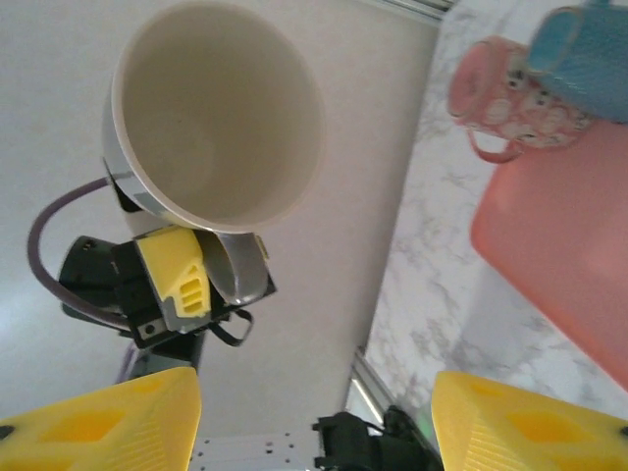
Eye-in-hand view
1. Starting from the middle of the photo, should the arm slide right or left to touch the pink mug located at (496, 100)?
right
2. For an arm entering from the right edge of the camera's view, which of the pink mug located at (496, 100) or the grey handle located at (234, 262) is first in line?
the pink mug
3. Which gripper side, left or right, should face away from the grey handle located at (234, 262) for a sideways push, as the camera sees it?
right
4. Within the frame, could more equal-width items be lined up side by side to the right of the tray located at (550, 225) than to its left?
no
5. Right or left: which direction should I push the pink handle located at (494, 157) to widen its gap from the photo's centre line?
right
6. Stretching a string straight from the camera to each, which of the grey handle located at (234, 262) or the pink mug located at (496, 100) needs more string?
the pink mug
